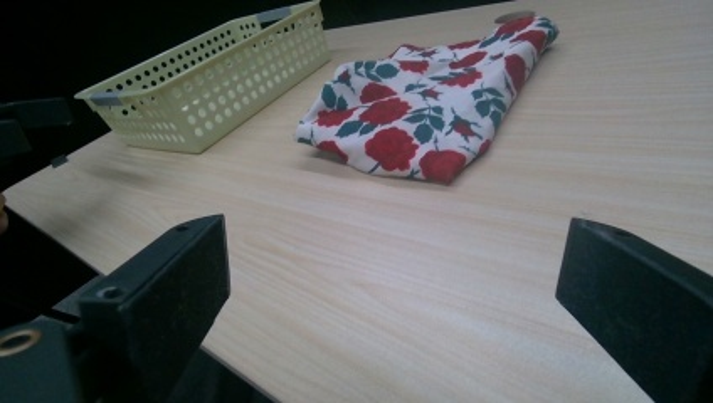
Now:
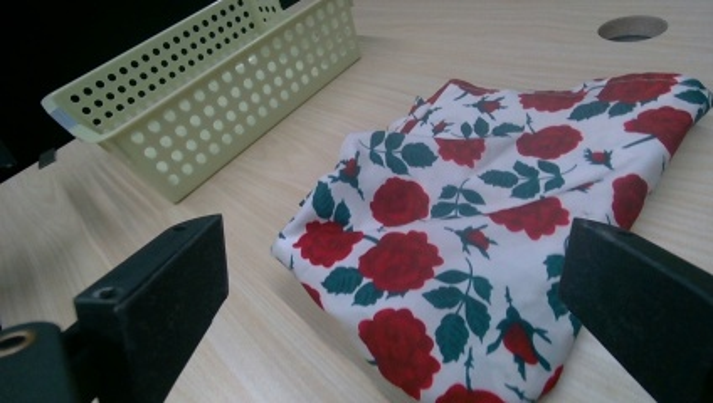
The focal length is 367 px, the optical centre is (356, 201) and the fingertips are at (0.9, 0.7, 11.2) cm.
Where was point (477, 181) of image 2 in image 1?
[427, 80]
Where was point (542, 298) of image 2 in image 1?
[472, 109]
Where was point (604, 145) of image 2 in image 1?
[499, 51]
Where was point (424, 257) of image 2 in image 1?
[400, 107]
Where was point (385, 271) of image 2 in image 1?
[377, 116]
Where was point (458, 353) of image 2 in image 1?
[428, 139]
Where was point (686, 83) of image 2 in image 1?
[541, 19]
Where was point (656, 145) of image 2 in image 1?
[527, 43]
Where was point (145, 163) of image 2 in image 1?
[180, 114]
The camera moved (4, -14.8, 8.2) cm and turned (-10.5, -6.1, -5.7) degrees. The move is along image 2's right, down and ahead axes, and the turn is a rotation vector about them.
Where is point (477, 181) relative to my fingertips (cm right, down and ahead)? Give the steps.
Match in image 1: (427, 80)
Lens distortion: small
Without the rotation = (427, 80) rotated by (10.5, 6.1, 5.7) degrees = (493, 6)
Shift in y = 6 - 181 = -175 px
Pixels from centre = 6 - 201 = -195 px
Depth = (focal length * move down - pixels from centre * move ahead) / shift = (367 * (-14.8) - (-195) * 8.2) / (-175) = (-5431.6 - (-1599)) / (-175) = -3832.6 / (-175) = 21.9 cm
Right of the camera = (x - centre x) * depth / focal length = (477 - 356) * 21.9 / 367 = 7.2 cm
Down from the camera = (y - centre y) * depth / focal length = (181 - 201) * 21.9 / 367 = -1.2 cm
Offset = (right, down, depth) - fingertips = (7.2, -1.2, 21.9) - (0.9, 0.7, 11.2) = (6.3, -1.9, 10.7) cm
Would closing now pinch that exact spot? no
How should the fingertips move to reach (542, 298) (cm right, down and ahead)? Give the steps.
Match in image 1: (472, 109)
Lens distortion: small
Without the rotation = (472, 109) rotated by (10.5, 6.1, 5.7) degrees = (539, 43)
Shift in y = 43 - 298 = -255 px
Pixels from centre = 43 - 201 = -158 px
Depth = (focal length * move down - pixels from centre * move ahead) / shift = (367 * (-14.8) - (-158) * 8.2) / (-255) = (-5431.6 - (-1295.6)) / (-255) = -4136 / (-255) = 16.2 cm
Right of the camera = (x - centre x) * depth / focal length = (542 - 356) * 16.2 / 367 = 8.2 cm
Down from the camera = (y - centre y) * depth / focal length = (298 - 201) * 16.2 / 367 = 4.3 cm
Offset = (right, down, depth) - fingertips = (8.2, 4.3, 16.2) - (0.9, 0.7, 11.2) = (7.3, 3.6, 5.0) cm
Would closing now pinch that exact spot? no
